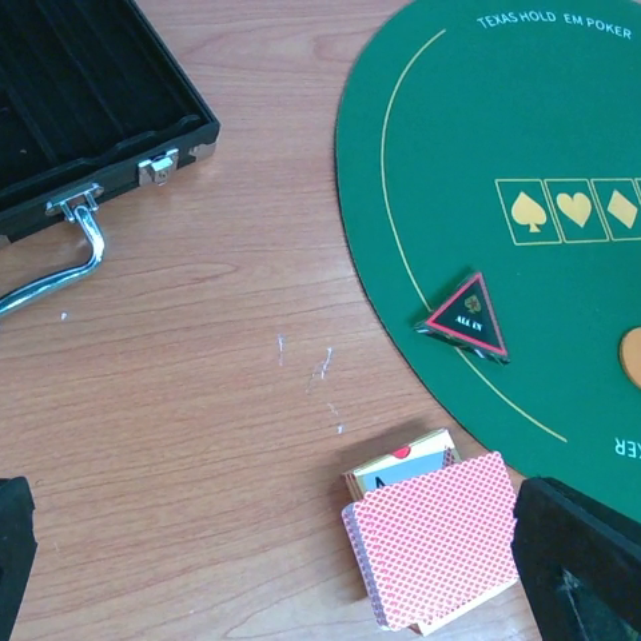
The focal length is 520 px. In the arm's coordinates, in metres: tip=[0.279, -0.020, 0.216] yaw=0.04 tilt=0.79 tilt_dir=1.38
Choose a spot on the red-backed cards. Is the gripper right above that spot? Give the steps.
Red-backed cards: pixel (436, 534)
Going straight down, the gripper lands at: (193, 504)
Offset right in the picture ≈ 0.125 m
Offset up in the picture ≈ -0.015 m
Picture right, in the arm's axes = (cos(yaw), sin(yaw)) = (cos(0.04), sin(0.04)) = (0.999, 0.040)
Picture up, in the arm's axes = (-sin(yaw), cos(yaw)) = (-0.040, 0.999)
Move = offset right × picture right + offset up × picture up = 0.125 × (0.999, 0.040) + (-0.015) × (-0.040, 0.999) = (0.125, -0.010) m
Goal = tip + move = (0.279, -0.020) + (0.125, -0.010) = (0.404, -0.030) m
Distance to move = √(0.125² + (-0.010)²) = 0.125 m
Lined up (within 0.02 m)? 0.125 ≥ 0.02, so no
